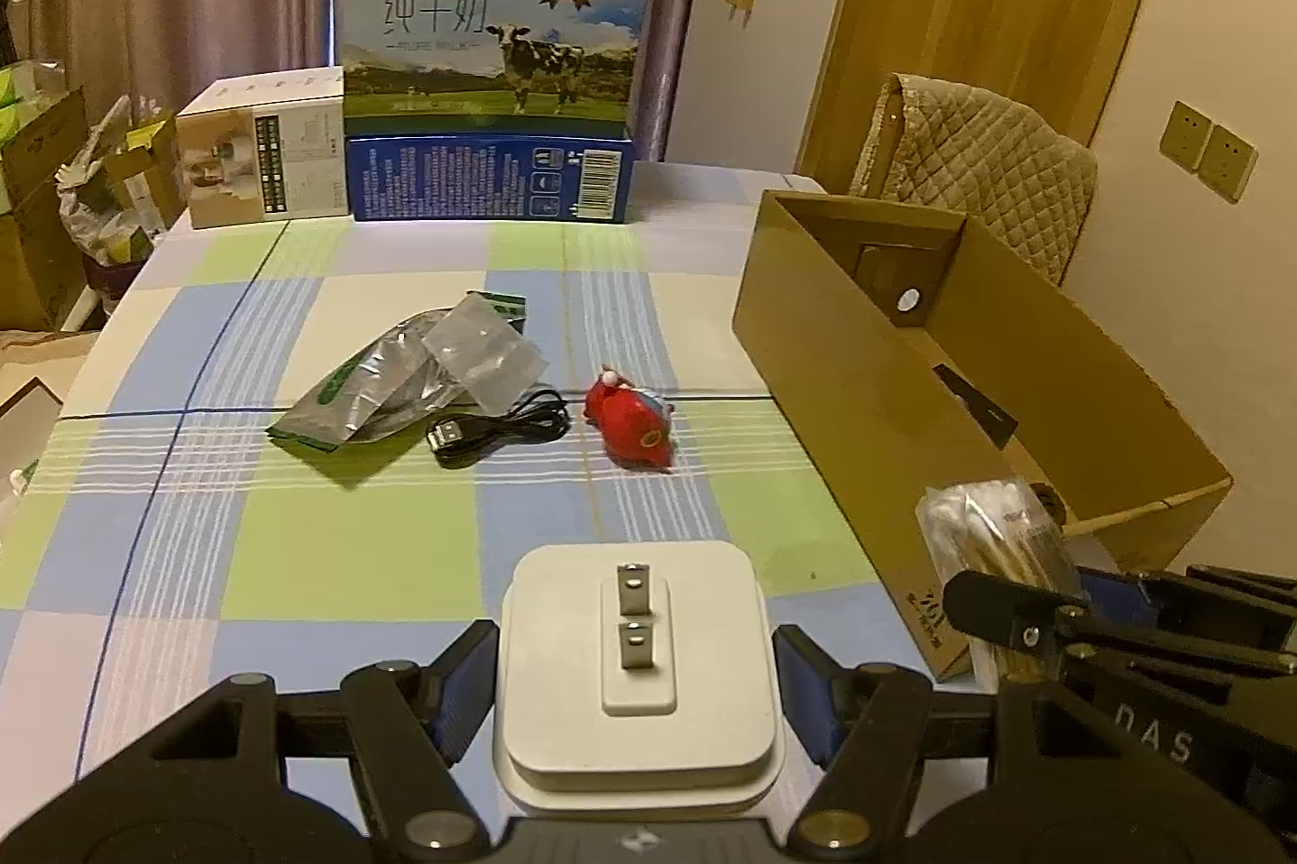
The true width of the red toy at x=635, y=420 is 7 centimetres.
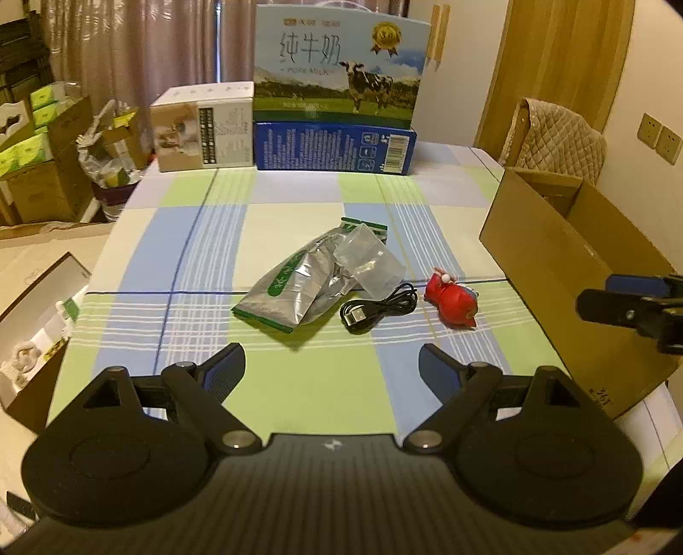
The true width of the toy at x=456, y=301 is 4 centimetres.
